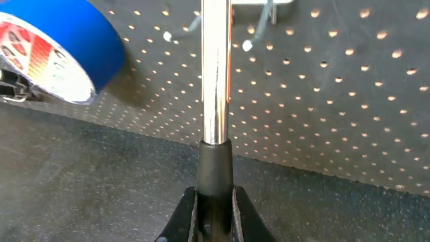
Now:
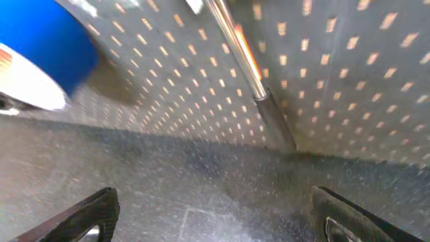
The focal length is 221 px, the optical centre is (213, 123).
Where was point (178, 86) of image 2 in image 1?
[188, 96]
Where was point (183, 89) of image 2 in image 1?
[193, 99]
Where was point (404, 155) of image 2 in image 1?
[372, 177]
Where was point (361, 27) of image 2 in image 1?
[344, 72]
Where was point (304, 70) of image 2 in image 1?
[298, 96]
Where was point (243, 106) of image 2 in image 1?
[243, 120]
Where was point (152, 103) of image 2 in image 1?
[159, 109]
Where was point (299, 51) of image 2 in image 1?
[297, 81]
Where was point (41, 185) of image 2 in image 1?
[32, 176]
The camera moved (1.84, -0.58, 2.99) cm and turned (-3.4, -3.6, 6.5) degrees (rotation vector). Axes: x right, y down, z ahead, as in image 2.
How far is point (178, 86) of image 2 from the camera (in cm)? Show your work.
Same point in image 1: (188, 96)
Lens distortion: small
Corrected for the turn = (188, 96) rotated by (3.4, 3.6, -6.5) degrees = (198, 85)
Parallax in x = 198 - 178 = 20 px
Pixels from centre = 198 - 213 = -15 px
Depth = (focal length * move right - pixels from centre * move ahead) / parallax = (221 * 1.84 - (-15) * 2.99) / 20 = (406.64 - (-44.85)) / 20 = 451.49 / 20 = 22.6 cm
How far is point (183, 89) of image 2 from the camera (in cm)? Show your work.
Same point in image 1: (193, 99)
Lens distortion: small
Corrected for the turn = (193, 99) rotated by (3.4, 3.6, -6.5) degrees = (203, 87)
Parallax in x = 203 - 183 = 20 px
Pixels from centre = 203 - 213 = -10 px
Depth = (focal length * move right - pixels from centre * move ahead) / parallax = (221 * 1.84 - (-10) * 2.99) / 20 = (406.64 - (-29.9)) / 20 = 436.54 / 20 = 21.8 cm
